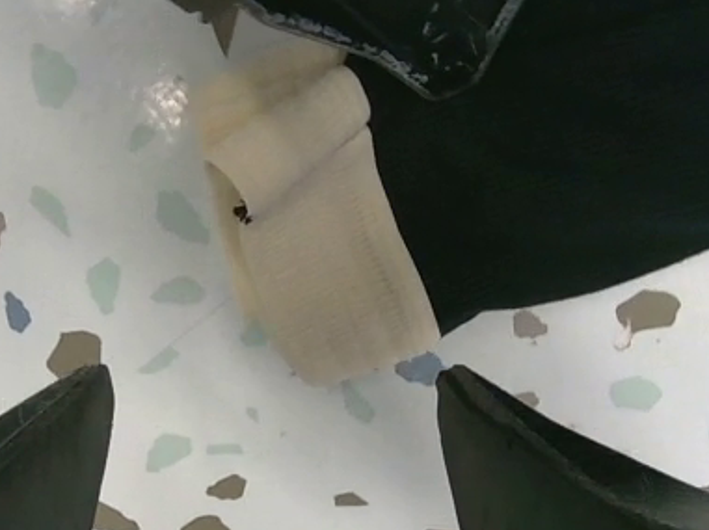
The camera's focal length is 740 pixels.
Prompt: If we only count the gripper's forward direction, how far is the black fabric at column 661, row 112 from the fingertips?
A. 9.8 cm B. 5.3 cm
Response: B.

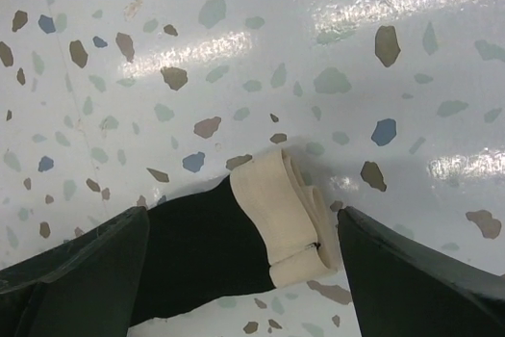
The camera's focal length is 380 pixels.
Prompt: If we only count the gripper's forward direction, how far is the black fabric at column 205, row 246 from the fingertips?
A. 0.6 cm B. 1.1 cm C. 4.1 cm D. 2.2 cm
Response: C.

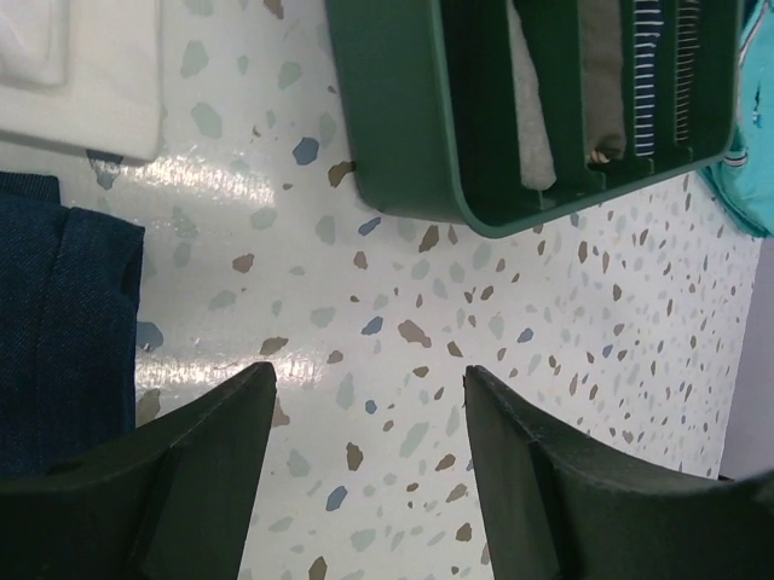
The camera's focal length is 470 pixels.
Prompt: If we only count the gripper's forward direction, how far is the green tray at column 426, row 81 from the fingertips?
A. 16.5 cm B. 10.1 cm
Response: B.

